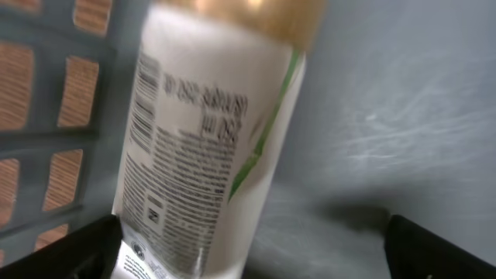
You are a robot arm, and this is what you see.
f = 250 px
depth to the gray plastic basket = 0.084 m
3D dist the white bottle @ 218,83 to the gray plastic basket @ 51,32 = 0.065 m
